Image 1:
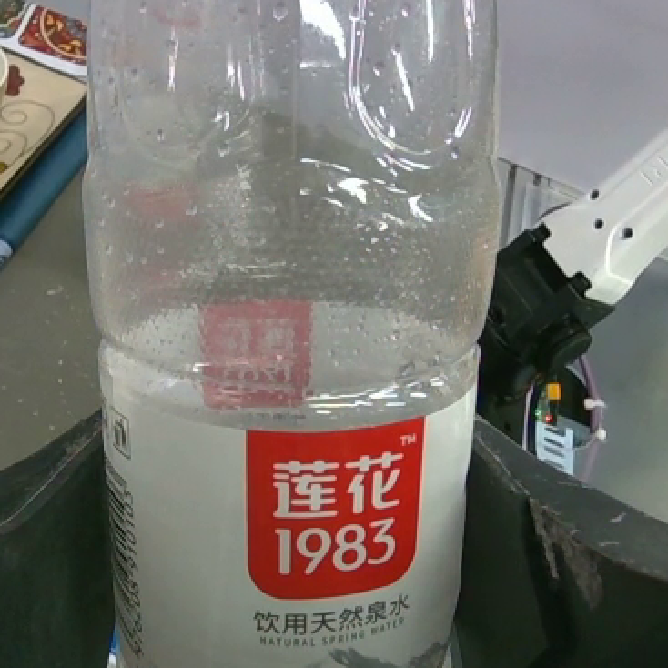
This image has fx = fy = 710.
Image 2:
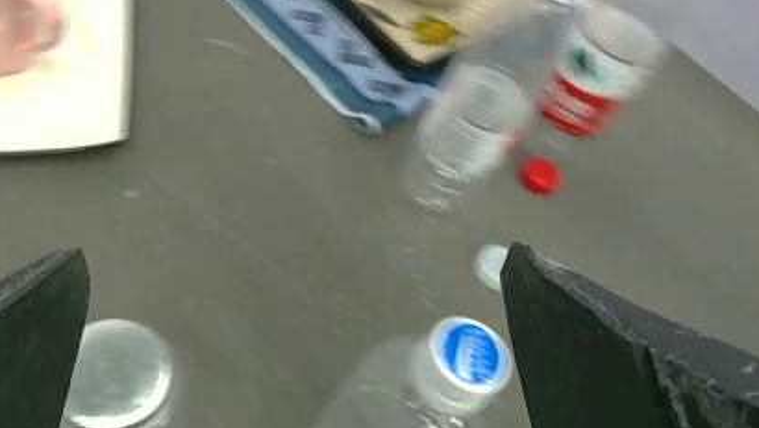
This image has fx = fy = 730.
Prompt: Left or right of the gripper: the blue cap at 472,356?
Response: right

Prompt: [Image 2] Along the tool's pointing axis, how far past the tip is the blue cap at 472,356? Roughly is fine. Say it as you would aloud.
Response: four centimetres

